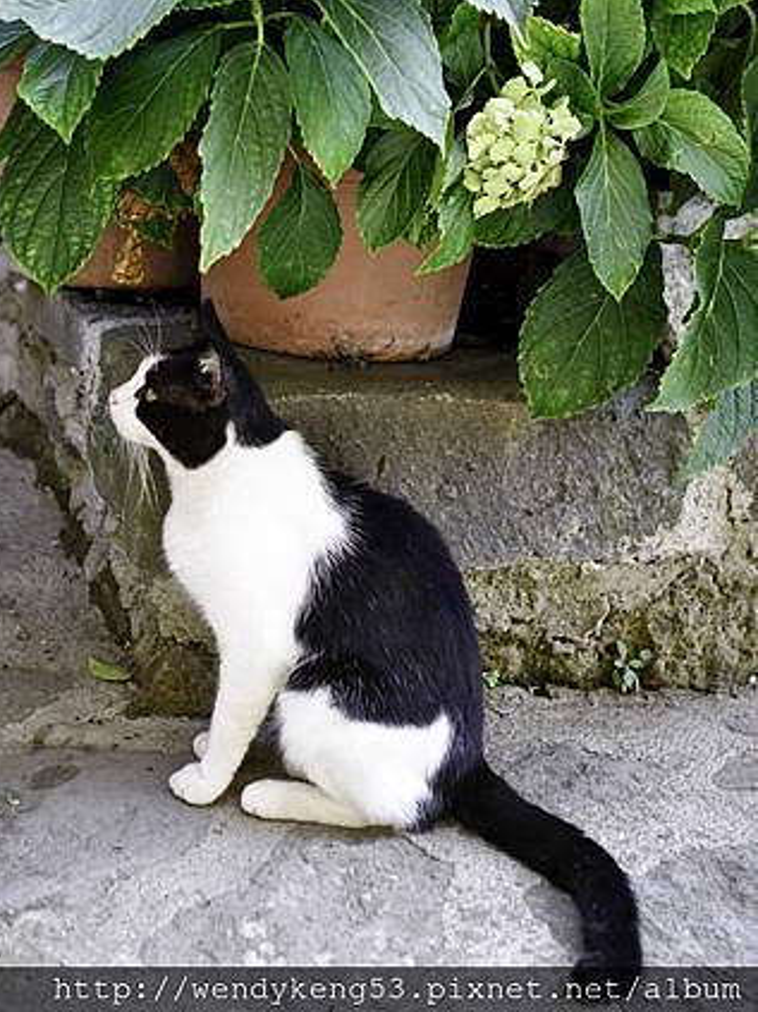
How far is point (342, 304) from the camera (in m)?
2.502
